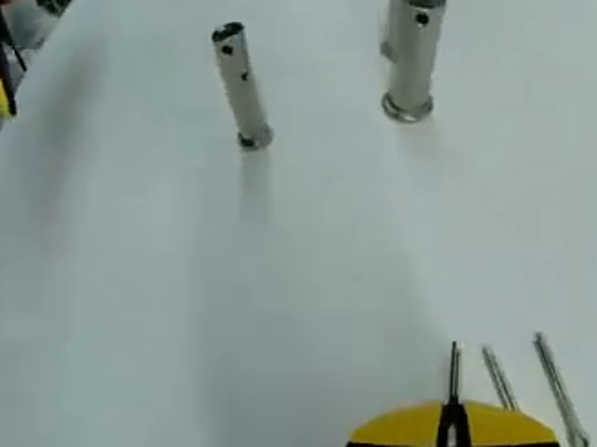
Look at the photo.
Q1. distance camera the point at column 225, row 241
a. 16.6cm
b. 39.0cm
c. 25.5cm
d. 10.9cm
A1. a. 16.6cm

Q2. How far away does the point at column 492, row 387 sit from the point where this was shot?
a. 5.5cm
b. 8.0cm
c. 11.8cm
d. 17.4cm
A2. c. 11.8cm

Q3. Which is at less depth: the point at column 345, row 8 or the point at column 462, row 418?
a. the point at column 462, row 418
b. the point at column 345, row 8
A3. a. the point at column 462, row 418

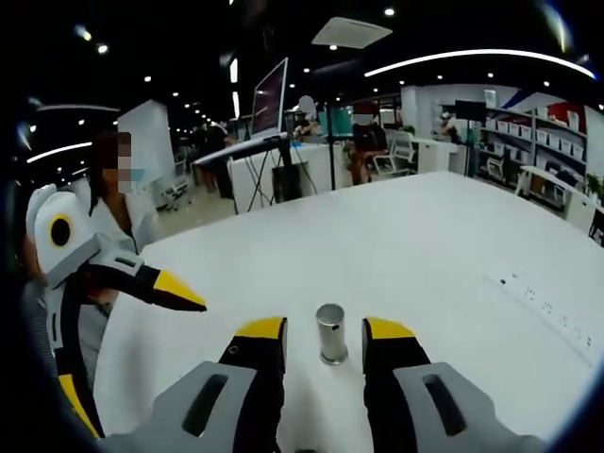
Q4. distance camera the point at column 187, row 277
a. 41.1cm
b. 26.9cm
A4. b. 26.9cm

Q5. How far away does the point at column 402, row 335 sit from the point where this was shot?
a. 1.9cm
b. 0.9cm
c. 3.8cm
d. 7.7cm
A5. d. 7.7cm

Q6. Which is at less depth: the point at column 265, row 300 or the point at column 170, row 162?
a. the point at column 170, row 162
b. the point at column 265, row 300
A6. b. the point at column 265, row 300

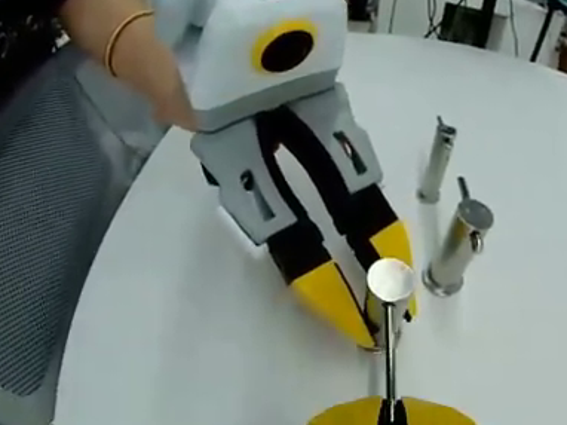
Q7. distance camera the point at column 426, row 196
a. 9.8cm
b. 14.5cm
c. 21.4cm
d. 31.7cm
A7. c. 21.4cm

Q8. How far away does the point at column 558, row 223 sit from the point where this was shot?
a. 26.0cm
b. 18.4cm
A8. b. 18.4cm

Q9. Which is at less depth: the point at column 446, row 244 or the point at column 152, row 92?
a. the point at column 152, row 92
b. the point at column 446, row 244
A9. b. the point at column 446, row 244

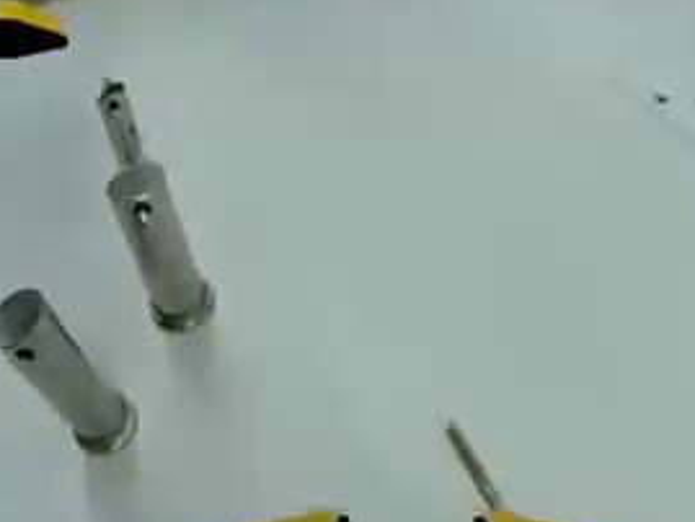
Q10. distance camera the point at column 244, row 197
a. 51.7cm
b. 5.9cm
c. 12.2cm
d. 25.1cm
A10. d. 25.1cm

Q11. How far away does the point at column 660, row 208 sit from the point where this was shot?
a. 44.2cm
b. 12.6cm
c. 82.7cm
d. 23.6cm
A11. d. 23.6cm

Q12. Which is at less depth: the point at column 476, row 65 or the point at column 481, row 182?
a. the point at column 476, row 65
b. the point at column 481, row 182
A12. b. the point at column 481, row 182

